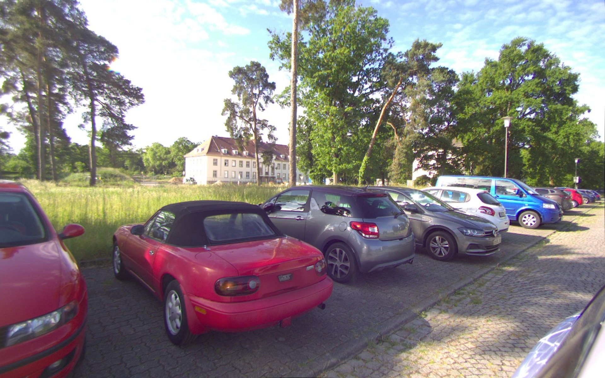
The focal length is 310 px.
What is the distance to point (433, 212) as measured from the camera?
677cm

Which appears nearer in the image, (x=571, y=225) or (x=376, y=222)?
(x=376, y=222)

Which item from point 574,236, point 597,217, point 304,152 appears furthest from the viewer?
point 304,152

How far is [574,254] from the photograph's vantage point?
7080 mm

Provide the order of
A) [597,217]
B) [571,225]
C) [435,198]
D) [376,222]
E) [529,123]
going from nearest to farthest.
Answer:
[376,222]
[435,198]
[571,225]
[597,217]
[529,123]

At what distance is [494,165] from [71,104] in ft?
223

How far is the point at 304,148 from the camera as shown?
7213 centimetres

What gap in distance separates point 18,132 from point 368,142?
49823mm

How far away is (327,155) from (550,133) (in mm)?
36667

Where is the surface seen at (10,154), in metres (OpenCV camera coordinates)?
(-72.06, -7.44, 78.33)

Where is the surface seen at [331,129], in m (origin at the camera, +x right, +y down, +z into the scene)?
(4.83, -7.76, 45.16)

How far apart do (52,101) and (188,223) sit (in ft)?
154

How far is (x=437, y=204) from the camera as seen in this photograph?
7315mm

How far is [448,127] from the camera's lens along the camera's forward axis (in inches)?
1983

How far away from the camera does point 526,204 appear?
1222 centimetres

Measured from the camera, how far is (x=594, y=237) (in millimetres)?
9514

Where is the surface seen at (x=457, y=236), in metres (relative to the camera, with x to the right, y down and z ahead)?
(3.21, 0.99, 6.31)

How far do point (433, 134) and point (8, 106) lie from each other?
57717 mm

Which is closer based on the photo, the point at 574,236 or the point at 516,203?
the point at 574,236

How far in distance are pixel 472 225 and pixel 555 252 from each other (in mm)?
2986

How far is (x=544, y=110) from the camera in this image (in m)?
57.6

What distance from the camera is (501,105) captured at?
5677 cm

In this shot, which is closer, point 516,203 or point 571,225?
point 516,203
